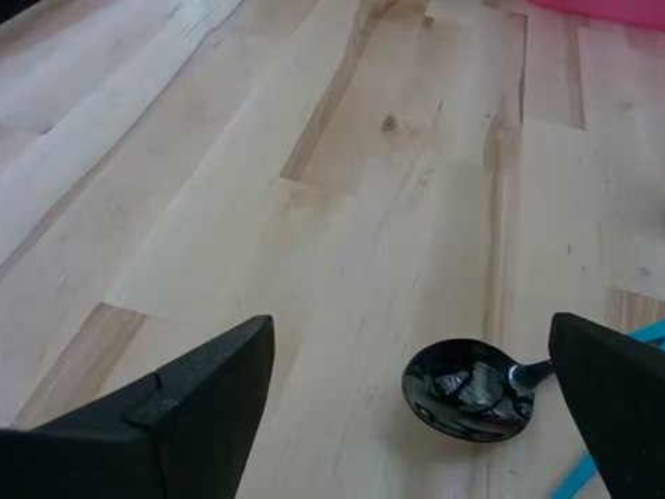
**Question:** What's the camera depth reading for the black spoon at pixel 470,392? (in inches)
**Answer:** 6

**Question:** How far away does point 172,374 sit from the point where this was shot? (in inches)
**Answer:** 3

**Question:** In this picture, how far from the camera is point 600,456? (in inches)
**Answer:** 3

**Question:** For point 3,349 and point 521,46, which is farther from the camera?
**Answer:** point 521,46

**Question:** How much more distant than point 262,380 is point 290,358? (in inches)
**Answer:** 3

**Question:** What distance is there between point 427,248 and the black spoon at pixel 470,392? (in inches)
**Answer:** 3

